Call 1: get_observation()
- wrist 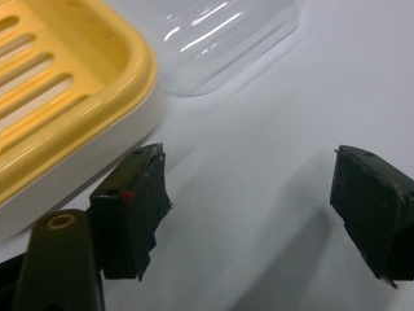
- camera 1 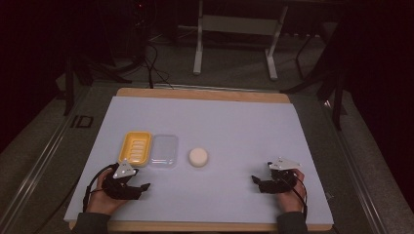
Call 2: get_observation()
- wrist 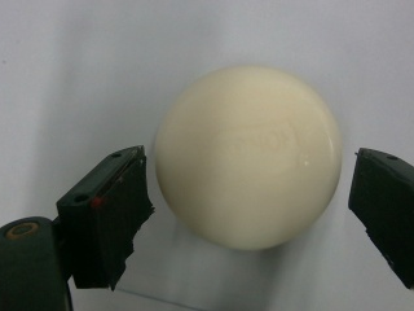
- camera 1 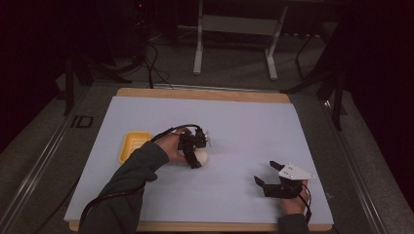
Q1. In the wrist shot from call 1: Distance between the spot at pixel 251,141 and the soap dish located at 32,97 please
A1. 144 millimetres

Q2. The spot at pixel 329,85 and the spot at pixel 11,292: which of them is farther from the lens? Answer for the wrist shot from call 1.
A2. The spot at pixel 329,85

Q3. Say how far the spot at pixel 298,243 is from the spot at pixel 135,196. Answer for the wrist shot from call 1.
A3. 92 millimetres

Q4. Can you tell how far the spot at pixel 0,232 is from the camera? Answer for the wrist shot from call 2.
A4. 67 millimetres

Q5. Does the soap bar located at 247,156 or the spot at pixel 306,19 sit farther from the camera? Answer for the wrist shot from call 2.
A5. The spot at pixel 306,19

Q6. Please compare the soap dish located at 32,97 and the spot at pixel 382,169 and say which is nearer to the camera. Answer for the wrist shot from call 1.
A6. The spot at pixel 382,169

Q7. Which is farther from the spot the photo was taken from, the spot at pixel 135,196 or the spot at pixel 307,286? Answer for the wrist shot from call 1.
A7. The spot at pixel 307,286

